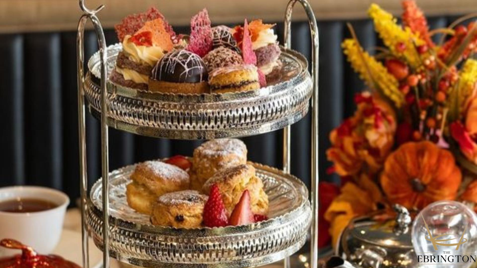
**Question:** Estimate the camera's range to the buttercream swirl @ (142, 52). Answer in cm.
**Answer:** 137.9

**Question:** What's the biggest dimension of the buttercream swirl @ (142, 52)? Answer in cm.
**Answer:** 3.7

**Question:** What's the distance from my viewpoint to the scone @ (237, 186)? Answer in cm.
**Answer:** 138.6

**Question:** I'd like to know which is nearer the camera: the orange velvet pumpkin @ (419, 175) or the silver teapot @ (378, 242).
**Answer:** silver teapot

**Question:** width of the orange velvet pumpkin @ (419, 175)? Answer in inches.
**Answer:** 3.8

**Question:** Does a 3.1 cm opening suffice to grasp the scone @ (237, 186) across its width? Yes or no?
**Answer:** no

